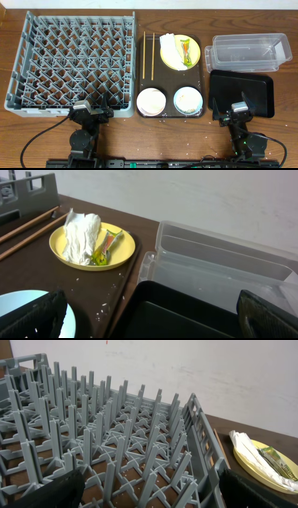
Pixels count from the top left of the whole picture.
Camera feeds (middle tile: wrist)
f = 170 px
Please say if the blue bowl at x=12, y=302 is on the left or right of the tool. My answer: left.
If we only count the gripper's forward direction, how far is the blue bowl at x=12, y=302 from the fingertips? Roughly 3.4 inches ahead of the tips.
